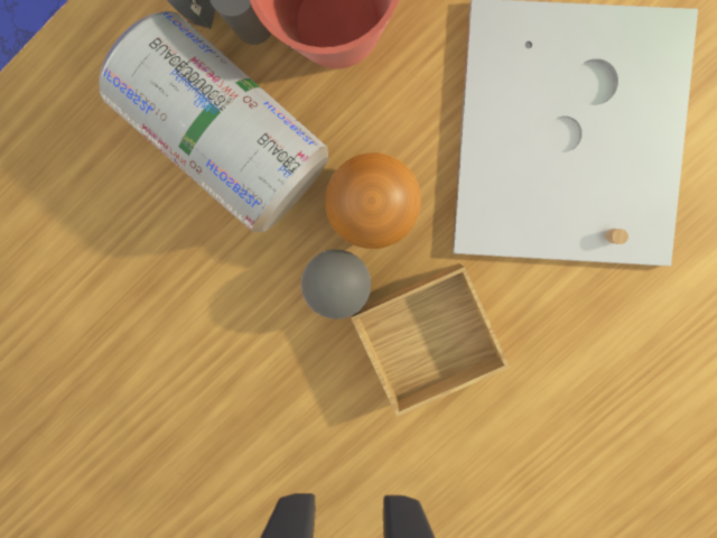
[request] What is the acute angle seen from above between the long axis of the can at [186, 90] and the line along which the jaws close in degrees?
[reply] 40
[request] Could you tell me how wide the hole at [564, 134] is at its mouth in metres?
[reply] 0.02
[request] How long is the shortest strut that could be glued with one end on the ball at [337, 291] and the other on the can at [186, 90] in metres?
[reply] 0.03
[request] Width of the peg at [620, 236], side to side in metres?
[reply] 0.01
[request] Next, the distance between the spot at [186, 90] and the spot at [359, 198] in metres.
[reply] 0.11
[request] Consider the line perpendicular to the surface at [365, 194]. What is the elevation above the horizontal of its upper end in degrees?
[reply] 80
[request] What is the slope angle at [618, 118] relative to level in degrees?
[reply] 0
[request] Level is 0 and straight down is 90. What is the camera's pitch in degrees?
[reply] 84
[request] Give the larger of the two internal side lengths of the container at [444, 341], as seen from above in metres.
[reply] 0.07
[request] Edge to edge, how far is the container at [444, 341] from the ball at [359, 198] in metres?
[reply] 0.03
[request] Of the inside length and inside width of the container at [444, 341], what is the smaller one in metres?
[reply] 0.06
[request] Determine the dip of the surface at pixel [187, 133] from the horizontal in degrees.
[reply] 21
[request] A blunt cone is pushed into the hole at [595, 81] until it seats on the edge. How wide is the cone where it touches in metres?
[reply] 0.03
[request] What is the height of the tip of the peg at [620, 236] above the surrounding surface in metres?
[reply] 0.01
